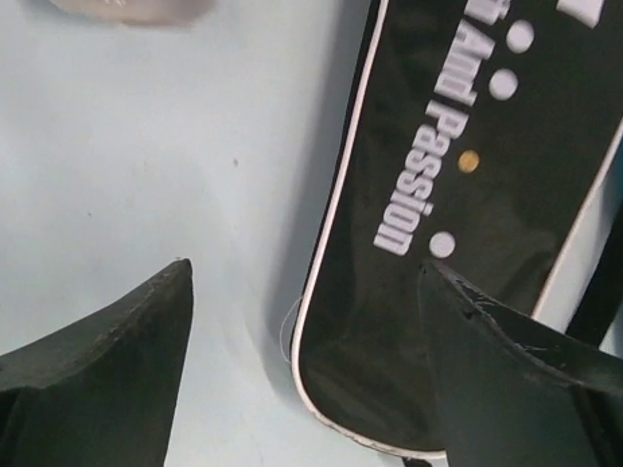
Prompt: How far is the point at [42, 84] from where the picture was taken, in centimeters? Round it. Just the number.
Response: 23

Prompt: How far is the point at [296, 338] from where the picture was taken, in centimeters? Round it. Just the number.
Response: 24

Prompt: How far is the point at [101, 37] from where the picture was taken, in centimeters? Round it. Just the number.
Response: 24

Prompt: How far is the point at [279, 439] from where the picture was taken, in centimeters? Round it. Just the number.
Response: 26

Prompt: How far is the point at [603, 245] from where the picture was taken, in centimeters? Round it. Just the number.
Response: 30

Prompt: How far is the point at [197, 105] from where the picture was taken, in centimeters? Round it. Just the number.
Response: 25

